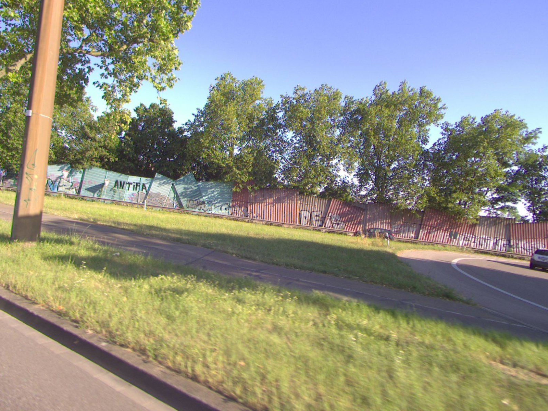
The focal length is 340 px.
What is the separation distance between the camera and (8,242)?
22.7ft

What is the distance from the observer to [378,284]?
969 cm

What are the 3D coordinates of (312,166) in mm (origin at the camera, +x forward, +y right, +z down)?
(43584, 4940, -4778)

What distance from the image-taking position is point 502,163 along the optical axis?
43682mm

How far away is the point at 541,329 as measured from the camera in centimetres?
709

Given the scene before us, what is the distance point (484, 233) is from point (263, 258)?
41.2 meters

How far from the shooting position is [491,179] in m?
40.7

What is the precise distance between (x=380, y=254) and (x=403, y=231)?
27.7 m

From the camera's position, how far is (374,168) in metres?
42.7

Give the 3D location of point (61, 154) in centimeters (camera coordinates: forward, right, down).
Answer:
(5162, -3298, -752)

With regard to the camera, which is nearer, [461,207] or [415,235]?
[415,235]

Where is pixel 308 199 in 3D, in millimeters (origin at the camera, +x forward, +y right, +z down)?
(43917, 4435, -677)

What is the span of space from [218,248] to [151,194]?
118 ft

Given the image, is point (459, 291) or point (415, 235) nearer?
point (459, 291)

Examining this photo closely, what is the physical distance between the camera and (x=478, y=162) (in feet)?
133

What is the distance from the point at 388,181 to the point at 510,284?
3336 centimetres

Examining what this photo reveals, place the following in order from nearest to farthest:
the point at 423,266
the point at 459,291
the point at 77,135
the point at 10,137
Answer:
the point at 459,291 → the point at 423,266 → the point at 10,137 → the point at 77,135

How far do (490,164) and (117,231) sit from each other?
41.0 meters

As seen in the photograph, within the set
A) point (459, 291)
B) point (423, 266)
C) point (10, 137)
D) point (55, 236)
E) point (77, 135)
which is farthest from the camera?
point (77, 135)

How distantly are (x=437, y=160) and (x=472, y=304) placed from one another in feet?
134

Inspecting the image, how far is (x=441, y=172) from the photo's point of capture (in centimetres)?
4495

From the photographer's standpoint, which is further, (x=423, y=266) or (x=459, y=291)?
(x=423, y=266)

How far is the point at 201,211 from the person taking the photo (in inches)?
1745
